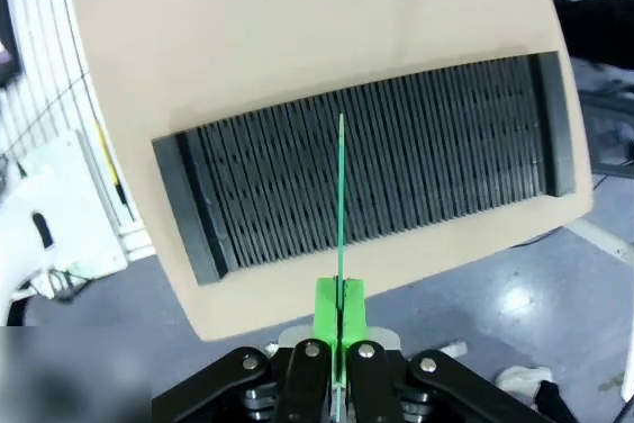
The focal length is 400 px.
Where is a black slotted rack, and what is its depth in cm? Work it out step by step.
Location: (367, 177)
Endpoints: (351, 86), (388, 235)
Apparent size = sqrt((388 - 351)^2 + (235 - 86)^2) = 154 px
Real size: about 17.8 cm
Depth = focal length * real size / apparent size = 400 * 17.8 / 154 = 46.2 cm
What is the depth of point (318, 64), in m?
0.447
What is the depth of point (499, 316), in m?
1.566
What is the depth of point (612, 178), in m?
1.429
